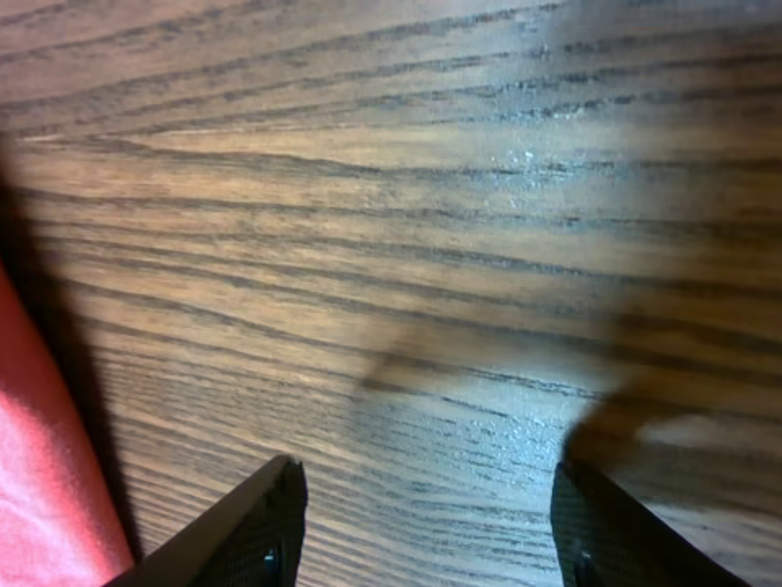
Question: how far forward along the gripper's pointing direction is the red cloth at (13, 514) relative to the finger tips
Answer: Approx. 44 mm.

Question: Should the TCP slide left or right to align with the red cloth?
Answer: Left.

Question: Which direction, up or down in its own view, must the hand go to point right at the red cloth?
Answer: Down.

